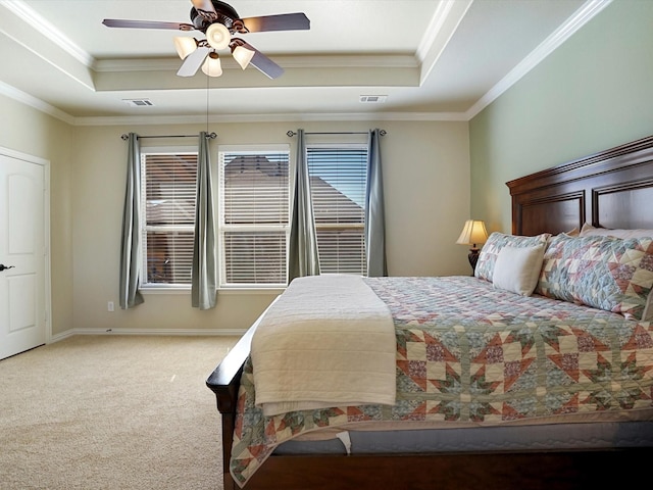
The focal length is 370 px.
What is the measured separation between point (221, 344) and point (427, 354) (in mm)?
3052

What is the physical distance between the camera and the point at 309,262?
4234 mm

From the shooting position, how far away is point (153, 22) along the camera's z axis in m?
2.10

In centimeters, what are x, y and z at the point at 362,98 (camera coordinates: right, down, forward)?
(37, -150, 384)

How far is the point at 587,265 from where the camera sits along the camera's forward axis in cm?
179

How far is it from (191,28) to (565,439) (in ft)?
8.94

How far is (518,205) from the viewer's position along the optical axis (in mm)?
3230

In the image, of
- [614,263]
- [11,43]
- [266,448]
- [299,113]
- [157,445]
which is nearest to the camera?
[266,448]

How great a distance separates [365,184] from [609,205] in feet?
8.34

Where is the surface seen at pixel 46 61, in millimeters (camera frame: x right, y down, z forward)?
(-2266, -1482, 3033)

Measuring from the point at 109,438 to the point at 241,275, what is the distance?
2.48 m

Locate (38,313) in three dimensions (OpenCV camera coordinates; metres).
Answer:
(-3.04, 0.73, 3.95)

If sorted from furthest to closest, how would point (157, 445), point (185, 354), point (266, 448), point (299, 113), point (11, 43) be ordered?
point (299, 113) > point (185, 354) > point (11, 43) > point (157, 445) > point (266, 448)

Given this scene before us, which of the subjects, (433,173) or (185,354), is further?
(433,173)

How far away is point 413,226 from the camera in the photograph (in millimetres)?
4375

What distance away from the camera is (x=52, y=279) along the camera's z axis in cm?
414

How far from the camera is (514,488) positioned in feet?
4.64

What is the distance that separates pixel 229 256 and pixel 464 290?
295 centimetres

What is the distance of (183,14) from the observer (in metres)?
2.84

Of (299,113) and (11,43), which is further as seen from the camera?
(299,113)

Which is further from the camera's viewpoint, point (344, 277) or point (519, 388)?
point (344, 277)

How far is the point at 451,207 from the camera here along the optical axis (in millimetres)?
4371

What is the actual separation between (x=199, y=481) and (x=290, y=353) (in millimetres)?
896
